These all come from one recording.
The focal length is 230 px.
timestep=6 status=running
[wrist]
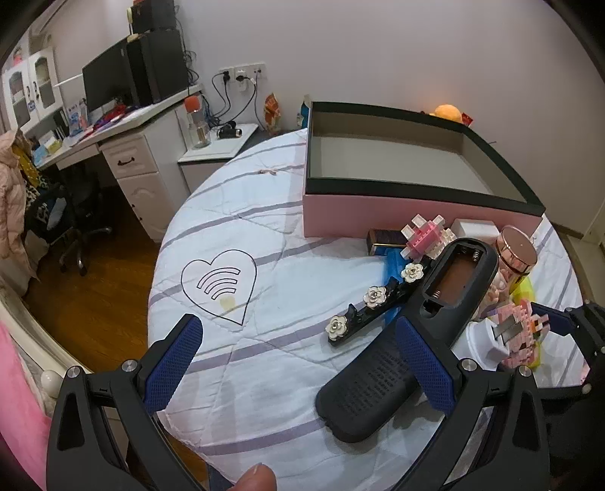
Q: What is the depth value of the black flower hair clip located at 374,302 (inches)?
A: 5.6 inches.
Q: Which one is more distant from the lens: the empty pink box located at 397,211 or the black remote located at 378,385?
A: The empty pink box.
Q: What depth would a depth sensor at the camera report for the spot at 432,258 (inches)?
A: 6.0 inches.
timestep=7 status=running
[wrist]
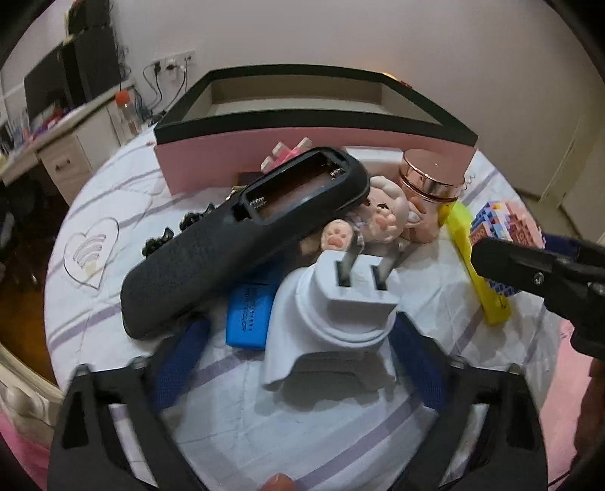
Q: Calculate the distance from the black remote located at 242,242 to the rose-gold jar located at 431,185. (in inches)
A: 4.3 inches.
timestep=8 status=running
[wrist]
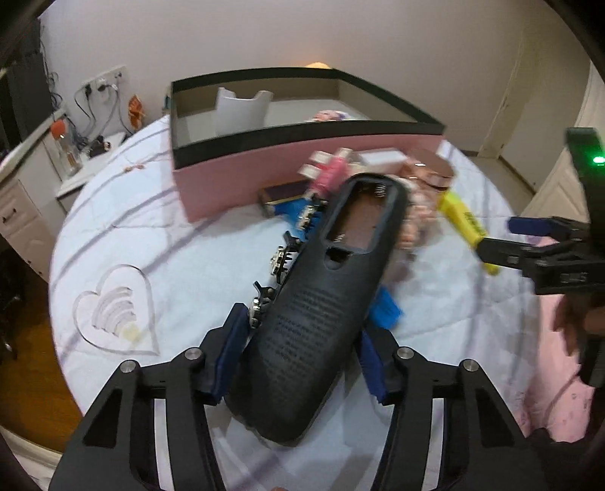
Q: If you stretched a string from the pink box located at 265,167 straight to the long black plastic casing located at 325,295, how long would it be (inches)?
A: 4.0 inches.
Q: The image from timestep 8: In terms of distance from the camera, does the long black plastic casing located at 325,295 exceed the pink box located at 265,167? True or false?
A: False.
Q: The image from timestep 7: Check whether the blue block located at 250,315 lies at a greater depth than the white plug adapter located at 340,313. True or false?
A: True.
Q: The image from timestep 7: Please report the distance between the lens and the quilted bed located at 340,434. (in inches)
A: 3.0 inches.
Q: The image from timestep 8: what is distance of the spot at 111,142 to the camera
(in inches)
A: 29.4 inches.
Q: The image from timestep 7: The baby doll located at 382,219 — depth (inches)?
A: 4.2 inches.
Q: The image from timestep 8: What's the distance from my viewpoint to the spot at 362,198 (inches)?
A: 4.7 inches.
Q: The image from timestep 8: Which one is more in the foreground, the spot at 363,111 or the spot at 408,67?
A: The spot at 363,111.
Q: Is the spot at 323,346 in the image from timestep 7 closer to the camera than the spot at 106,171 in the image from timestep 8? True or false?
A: True.
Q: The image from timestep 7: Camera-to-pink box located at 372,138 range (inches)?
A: 6.0 inches.
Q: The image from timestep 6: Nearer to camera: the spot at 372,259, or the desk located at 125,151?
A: The spot at 372,259.
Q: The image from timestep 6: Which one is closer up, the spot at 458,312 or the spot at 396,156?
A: The spot at 458,312.
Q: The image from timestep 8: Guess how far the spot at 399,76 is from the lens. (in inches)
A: 44.8 inches.
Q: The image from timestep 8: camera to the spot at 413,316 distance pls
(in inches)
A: 5.0 inches.
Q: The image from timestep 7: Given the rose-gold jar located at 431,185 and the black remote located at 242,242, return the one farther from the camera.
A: The rose-gold jar.
